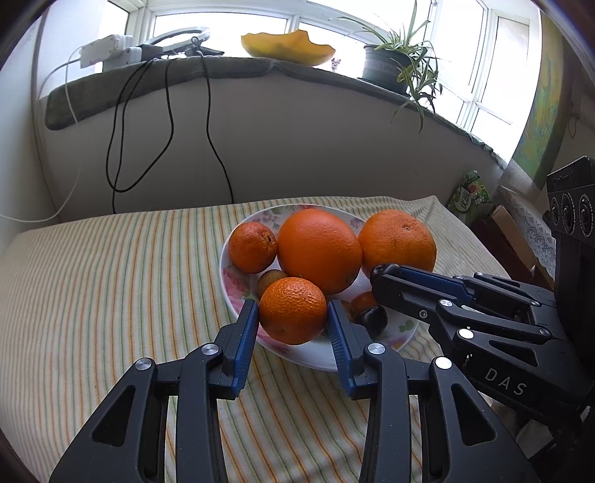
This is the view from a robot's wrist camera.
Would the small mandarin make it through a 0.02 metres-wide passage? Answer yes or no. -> no
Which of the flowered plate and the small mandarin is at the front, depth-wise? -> small mandarin
